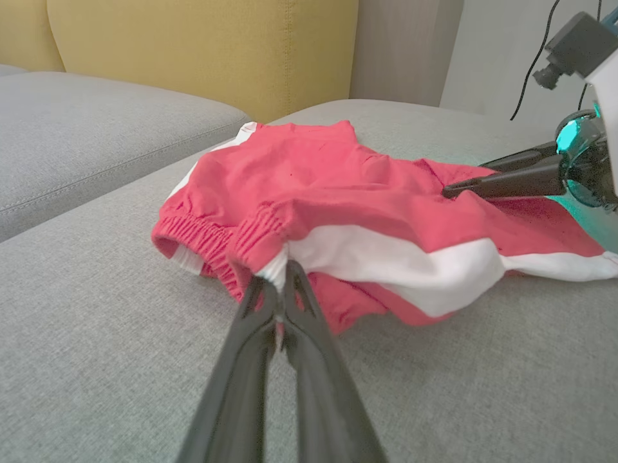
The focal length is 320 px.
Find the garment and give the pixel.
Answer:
[329, 186]

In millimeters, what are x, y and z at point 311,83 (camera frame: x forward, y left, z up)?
(734, -5, 339)

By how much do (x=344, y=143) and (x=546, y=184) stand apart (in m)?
0.163

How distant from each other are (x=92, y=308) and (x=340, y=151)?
0.781ft

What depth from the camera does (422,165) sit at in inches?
12.25

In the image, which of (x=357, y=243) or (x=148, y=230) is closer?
(x=357, y=243)

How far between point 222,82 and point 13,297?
705 mm

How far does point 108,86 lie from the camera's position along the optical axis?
2.535ft

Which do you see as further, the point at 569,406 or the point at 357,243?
the point at 569,406

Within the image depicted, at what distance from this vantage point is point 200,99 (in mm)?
695

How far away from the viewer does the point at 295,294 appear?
8.7cm

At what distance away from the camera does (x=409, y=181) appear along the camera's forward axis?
28.7 cm

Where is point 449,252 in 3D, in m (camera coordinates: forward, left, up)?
(0.133, -0.056, -0.009)

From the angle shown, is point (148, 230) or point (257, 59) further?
point (257, 59)

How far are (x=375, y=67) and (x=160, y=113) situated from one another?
1.928ft

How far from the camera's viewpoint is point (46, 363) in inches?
5.39

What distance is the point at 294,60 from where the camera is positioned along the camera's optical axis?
67.5 centimetres

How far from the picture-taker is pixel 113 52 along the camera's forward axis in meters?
0.940
